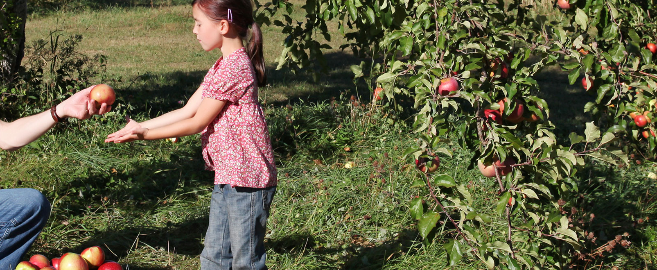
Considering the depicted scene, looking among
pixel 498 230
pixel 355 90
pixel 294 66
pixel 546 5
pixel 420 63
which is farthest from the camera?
pixel 546 5

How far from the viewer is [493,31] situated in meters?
2.24

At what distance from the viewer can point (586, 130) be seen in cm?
227

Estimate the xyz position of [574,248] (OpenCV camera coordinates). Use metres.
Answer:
(0.78, 0.36, 2.60)

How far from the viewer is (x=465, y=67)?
2128 millimetres

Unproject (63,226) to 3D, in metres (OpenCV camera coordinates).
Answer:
(-1.20, 0.41, 3.45)

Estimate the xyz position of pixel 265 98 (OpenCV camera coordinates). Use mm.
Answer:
(-494, -290, 6102)

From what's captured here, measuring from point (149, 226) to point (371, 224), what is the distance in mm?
1022

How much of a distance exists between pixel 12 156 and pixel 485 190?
2466 millimetres

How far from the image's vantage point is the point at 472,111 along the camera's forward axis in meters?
2.96

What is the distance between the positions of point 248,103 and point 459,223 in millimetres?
724

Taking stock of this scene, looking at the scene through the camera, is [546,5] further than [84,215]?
Yes

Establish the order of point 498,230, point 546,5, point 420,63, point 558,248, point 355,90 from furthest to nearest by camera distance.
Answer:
point 546,5
point 355,90
point 498,230
point 558,248
point 420,63

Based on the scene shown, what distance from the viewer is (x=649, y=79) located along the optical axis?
2322mm

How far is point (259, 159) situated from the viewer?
237 centimetres

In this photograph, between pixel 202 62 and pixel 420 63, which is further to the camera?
pixel 202 62

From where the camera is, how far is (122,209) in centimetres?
372

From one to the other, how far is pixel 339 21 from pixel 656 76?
1.09 metres

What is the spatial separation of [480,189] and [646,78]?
1.50 meters

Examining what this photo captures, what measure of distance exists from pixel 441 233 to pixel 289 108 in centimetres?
228

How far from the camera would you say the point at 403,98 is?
220 inches

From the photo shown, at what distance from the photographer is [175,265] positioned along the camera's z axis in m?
3.20

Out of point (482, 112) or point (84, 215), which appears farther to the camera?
point (84, 215)
